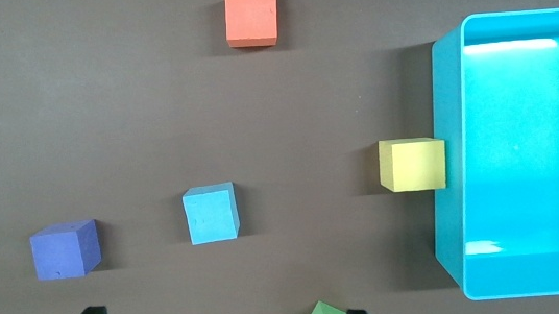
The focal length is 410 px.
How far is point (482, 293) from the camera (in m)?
0.467
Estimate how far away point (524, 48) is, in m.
0.520
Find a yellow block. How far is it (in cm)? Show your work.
Pixel: (411, 162)
Endpoints: (380, 166), (445, 163)
Span in the image = √((445 - 380)² + (166 - 163)²) = 65 px
Physical span ≈ 7.7 cm
Distance from the camera = focal length · physical span / span in the image = 410 · 7.7 / 65 = 48.6 cm
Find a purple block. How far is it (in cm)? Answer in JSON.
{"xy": [65, 248], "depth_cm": 50.8}
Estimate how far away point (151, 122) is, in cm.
54.2
